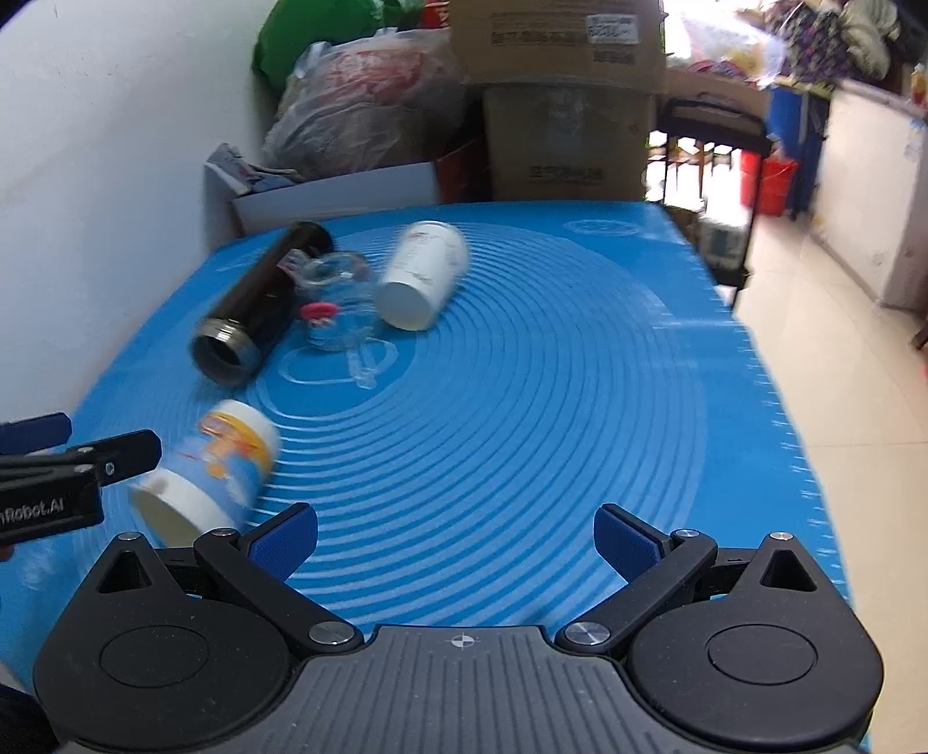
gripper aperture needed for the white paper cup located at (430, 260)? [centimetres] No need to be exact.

Roughly 6 centimetres

